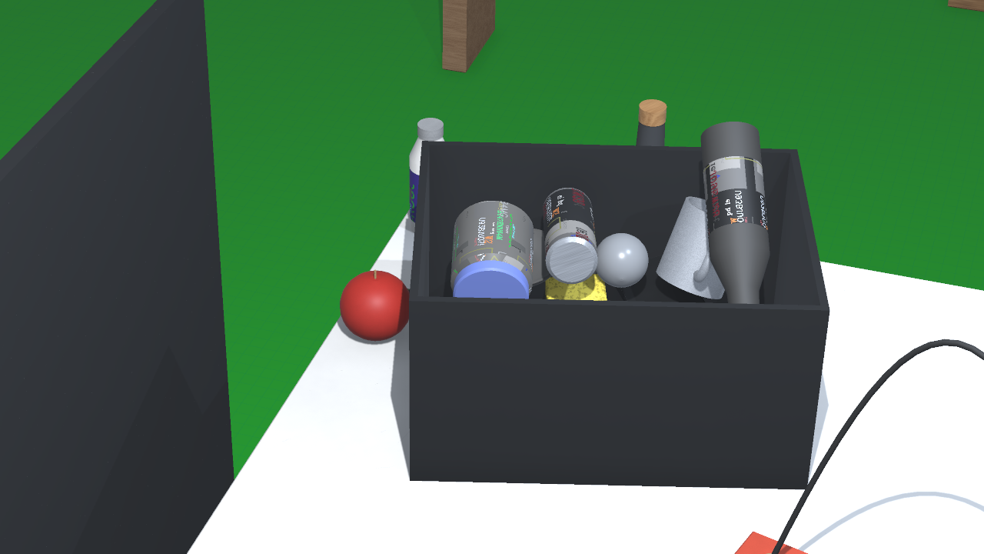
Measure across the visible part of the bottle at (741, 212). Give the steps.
True size ~ 5.9 cm
Edge pixels: (707, 215), (766, 210)
Apparent size = sqrt((766 - 707)**2 + (215 - 210)**2) = 59 px
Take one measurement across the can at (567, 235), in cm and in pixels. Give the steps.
True size ~ 5.1 cm
Edge pixels: (544, 238), (594, 233)
Apparent size = sqrt((594 - 544)**2 + (238 - 233)**2) = 50 px
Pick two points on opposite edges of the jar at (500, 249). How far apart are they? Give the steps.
True size ~ 8.1 cm
Edge pixels: (453, 248), (532, 250)
Apparent size = sqrt((532 - 453)**2 + (250 - 248)**2) = 79 px
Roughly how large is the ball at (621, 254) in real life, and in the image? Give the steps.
True size ~ 5.6 cm
Edge pixels: (621, 233), (621, 287)
Apparent size = 287 - 233 = 54 px
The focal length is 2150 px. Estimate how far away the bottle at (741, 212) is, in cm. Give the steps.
Depth = focal length * true size / apparent size = 2150 * 5.9 / 59 = 215.0 cm
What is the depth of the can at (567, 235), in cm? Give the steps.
Depth = focal length * true size / apparent size = 2150 * 5.1 / 50 = 219.3 cm
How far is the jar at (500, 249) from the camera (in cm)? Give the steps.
Depth = focal length * true size / apparent size = 2150 * 8.1 / 79 = 220.4 cm
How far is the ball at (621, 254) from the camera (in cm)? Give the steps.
Depth = focal length * true size / apparent size = 2150 * 5.6 / 54 = 223.0 cm
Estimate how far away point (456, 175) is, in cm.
230.8
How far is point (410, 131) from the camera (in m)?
4.575
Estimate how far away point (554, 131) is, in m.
4.585
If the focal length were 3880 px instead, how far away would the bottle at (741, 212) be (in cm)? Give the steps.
Depth = focal length * true size / apparent size = 3880 * 5.9 / 59 = 388.0 cm
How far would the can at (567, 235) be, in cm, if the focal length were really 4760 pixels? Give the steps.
Depth = focal length * true size / apparent size = 4760 * 5.1 / 50 = 485.5 cm
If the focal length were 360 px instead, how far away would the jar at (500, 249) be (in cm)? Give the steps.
Depth = focal length * true size / apparent size = 360 * 8.1 / 79 = 36.9 cm
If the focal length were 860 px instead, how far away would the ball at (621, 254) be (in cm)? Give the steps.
Depth = focal length * true size / apparent size = 860 * 5.6 / 54 = 89.2 cm
